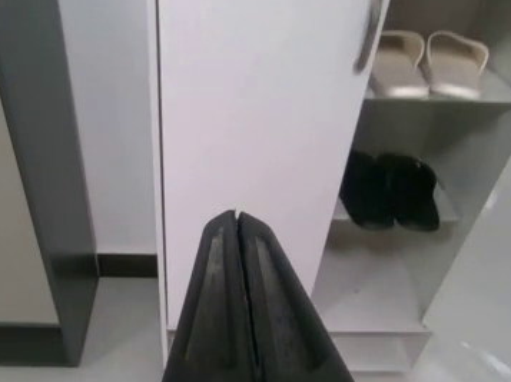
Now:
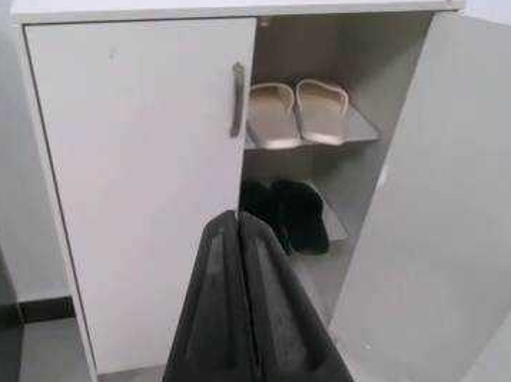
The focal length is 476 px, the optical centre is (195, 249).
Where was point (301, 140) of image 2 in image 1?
[429, 94]
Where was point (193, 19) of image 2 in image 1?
out of view
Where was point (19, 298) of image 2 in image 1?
[98, 249]
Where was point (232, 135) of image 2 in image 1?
[357, 70]
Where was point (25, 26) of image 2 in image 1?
out of view
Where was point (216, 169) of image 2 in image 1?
[333, 110]
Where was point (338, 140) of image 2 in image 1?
[475, 96]
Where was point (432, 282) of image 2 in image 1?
out of view
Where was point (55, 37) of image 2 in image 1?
out of view
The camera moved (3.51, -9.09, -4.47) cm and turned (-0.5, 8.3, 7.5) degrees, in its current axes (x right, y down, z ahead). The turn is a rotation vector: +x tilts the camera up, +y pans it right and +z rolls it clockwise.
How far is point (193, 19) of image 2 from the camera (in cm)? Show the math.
Same point in image 1: out of view, so can't triangulate
Depth by eye: about 55.1 cm
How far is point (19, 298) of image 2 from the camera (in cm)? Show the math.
Same point in image 1: (98, 249)
Lens distortion: small
Corrected for the turn = (98, 249) rotated by (0.5, -8.3, -7.5) degrees = (24, 263)
Parallax in y = 263 - 298 = -35 px
Pixels from centre = 263 - 249 = 14 px
Depth = (focal length * move down - pixels from centre * move ahead) / parallax = (476 * (-9.09) - 14 * (-4.47)) / (-35) = (-4326.84 - (-62.58)) / (-35) = -4264.26 / (-35) = 121.8 cm
